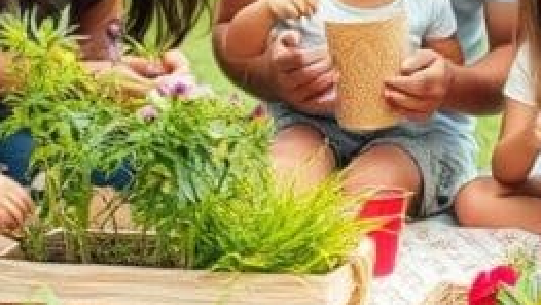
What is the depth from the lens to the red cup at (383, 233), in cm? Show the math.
Opposite edges: (384, 190), (383, 276)
Physical size parallel to the image plane ≈ 17.5 cm
Apparent size = √((384 − 383)² + (276 − 190)²) = 86 px
Focal length ≈ 2260 px
Distance from the camera = focal length × physical size ÷ apparent size = 2260 × 17.5 ÷ 86 = 459.9 cm
